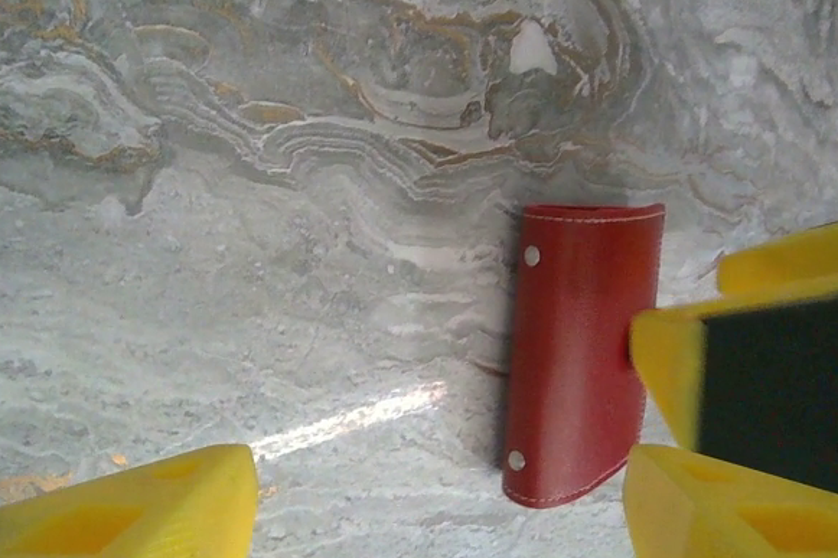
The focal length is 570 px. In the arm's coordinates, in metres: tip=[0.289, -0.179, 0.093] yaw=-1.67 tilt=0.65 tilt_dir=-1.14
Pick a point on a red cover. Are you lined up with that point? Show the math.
Red cover: pixel (590, 258)
Where the gripper would land if lowered vertically: (283, 355)
Offset right in the picture: about 0.094 m
Offset up in the picture: about 0.023 m
Picture right, in the arm's axes = (cos(yaw), sin(yaw)) = (cos(-1.67), sin(-1.67)) = (-0.099, -0.995)
Picture up, in the arm's axes = (-sin(yaw), cos(yaw)) = (0.995, -0.099)
Move = offset right * picture right + offset up * picture up = 0.094 * (-0.099, -0.995) + 0.023 * (0.995, -0.099) = (0.014, -0.096) m
Goal = tip + move = (0.289, -0.179) + (0.014, -0.096) = (0.303, -0.275) m
Distance to move = sqrt(0.014^2 + (-0.096)^2) = 0.097 m
Lined up (within 0.02 m)? 0.097 >= 0.02, so no
